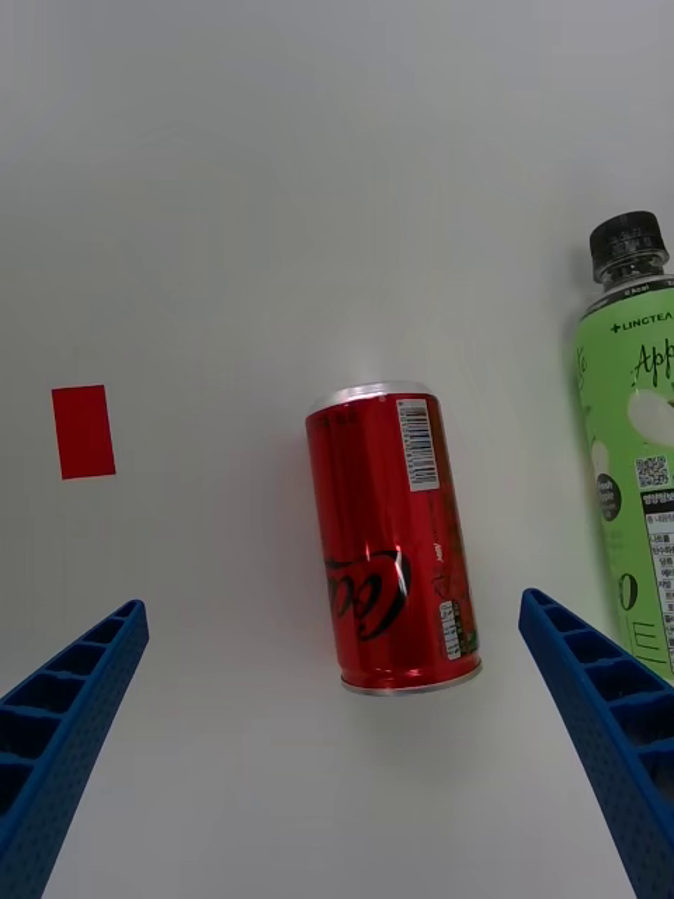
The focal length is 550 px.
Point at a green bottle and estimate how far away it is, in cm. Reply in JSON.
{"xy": [625, 347], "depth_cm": 23.5}
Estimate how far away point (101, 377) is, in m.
0.217
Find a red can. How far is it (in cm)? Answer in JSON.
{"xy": [399, 592], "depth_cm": 18.2}
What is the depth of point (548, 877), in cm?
22.9
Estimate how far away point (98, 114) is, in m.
0.238
